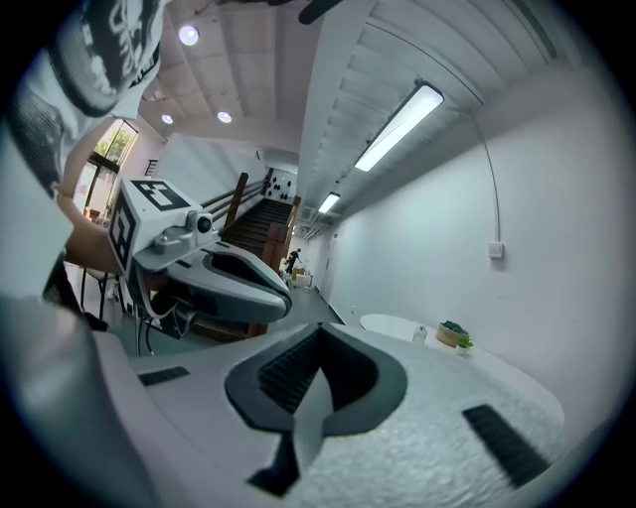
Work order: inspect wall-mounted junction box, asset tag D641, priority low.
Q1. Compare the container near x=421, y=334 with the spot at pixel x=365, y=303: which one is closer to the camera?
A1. It's the container near x=421, y=334.

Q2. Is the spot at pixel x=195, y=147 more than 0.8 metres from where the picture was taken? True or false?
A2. True

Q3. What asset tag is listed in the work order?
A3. D641

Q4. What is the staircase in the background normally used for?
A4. It is used for walking up or down between floors.

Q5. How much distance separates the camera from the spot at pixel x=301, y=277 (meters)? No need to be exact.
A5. Its depth is about 5.3 metres.

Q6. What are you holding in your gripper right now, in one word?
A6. Nothing

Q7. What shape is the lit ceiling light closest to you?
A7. Long and rectangular

